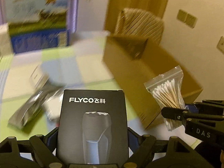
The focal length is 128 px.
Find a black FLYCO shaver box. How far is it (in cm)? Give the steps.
Pixel: (92, 126)
Endpoints: (59, 127), (127, 129)
Span in the image = √((127 - 59)² + (129 - 127)²) = 68 px
Real span ≈ 7.4 cm
Distance from the camera = focal length × real span / span in the image = 128 × 7.4 / 68 = 13.9 cm
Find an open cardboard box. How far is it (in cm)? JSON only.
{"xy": [139, 72], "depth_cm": 31.2}
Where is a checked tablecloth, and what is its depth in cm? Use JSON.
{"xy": [16, 79], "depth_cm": 42.4}
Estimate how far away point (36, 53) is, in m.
0.538
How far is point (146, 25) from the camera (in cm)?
77.2
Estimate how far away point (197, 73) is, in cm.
65.7
